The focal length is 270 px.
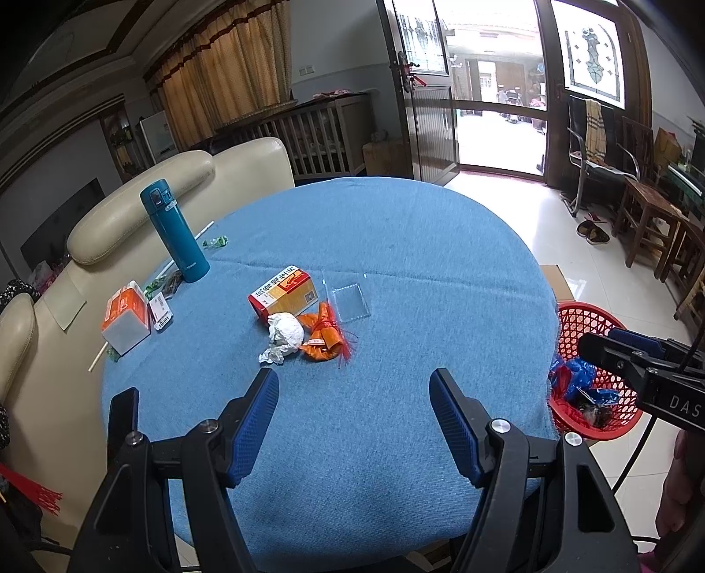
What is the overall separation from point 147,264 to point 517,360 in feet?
2.756

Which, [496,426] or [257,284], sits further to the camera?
[257,284]

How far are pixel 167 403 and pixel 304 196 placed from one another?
60.7cm

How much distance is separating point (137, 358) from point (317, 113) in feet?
6.782

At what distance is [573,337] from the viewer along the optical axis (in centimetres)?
36.3

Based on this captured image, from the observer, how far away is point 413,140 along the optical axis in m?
1.482

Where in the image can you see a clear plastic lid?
(350, 301)

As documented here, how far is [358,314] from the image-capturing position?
0.349m

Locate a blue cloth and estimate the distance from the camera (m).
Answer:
[397, 273], 0.392 m

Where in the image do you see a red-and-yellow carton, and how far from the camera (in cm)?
[284, 292], 33.5 cm

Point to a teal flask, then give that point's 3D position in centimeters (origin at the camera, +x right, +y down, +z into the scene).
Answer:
(174, 229), at (-33.9, -13.9, 42.3)

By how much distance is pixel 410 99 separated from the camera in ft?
4.220

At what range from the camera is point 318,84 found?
204.4 cm

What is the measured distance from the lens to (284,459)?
22.6 centimetres

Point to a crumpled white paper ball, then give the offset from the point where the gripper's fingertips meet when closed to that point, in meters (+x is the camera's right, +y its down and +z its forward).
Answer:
(286, 332), offset (-0.072, -0.002, 0.163)

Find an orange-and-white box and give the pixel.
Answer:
(126, 317)

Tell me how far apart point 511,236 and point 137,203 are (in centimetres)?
86.1

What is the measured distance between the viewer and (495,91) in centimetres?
164.7

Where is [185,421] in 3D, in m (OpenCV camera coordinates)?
(-0.209, 0.149, 0.269)

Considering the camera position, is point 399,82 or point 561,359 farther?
point 399,82

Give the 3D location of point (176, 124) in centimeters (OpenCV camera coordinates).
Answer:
(-273.2, -275.8, 284.8)

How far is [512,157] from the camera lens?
2.072m

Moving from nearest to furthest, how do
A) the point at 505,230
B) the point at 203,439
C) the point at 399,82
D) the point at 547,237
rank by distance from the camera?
1. the point at 203,439
2. the point at 505,230
3. the point at 399,82
4. the point at 547,237
